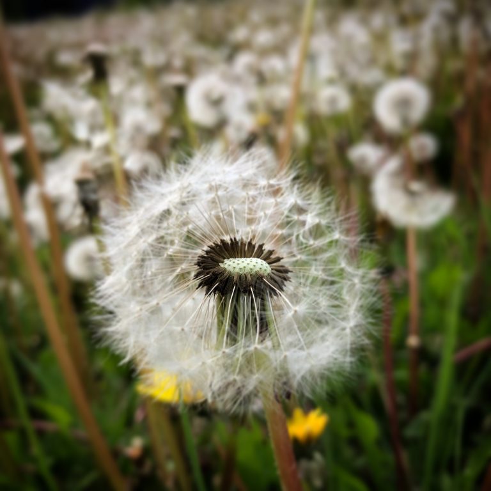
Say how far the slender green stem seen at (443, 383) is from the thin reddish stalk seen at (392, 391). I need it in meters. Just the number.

0.027

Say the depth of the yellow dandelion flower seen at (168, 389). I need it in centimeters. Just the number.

35.1

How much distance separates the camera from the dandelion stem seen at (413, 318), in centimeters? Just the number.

47.0

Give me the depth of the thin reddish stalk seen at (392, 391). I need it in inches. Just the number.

17.0

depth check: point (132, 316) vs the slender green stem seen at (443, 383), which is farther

slender green stem seen at (443, 383)

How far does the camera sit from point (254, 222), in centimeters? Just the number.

34.8

